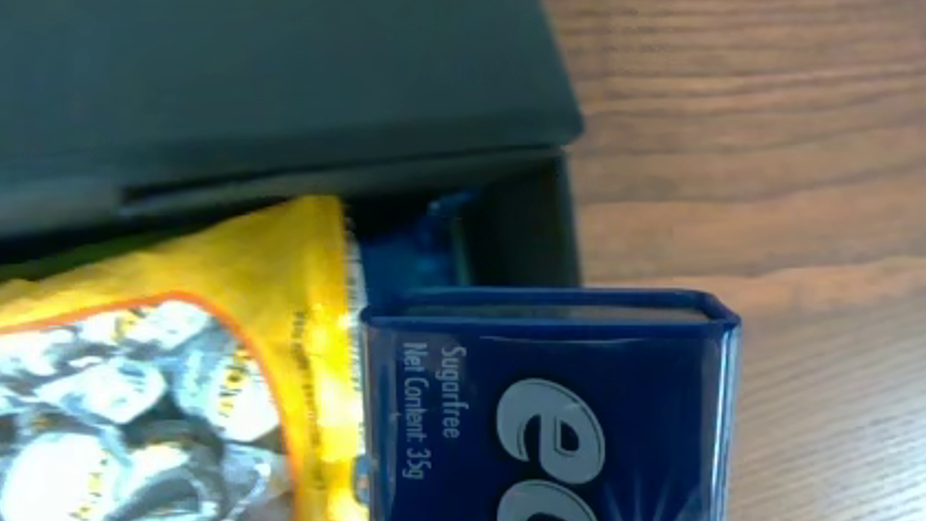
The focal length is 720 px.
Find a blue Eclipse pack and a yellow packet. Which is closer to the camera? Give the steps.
Blue Eclipse pack: at (548, 394), depth: about 7.3 cm
Yellow packet: at (45, 403), depth: about 13.2 cm
Comparison: 7.3 < 13.2
Answer: blue Eclipse pack
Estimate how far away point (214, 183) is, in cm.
12.2
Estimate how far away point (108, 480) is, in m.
0.135
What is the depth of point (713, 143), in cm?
24.0
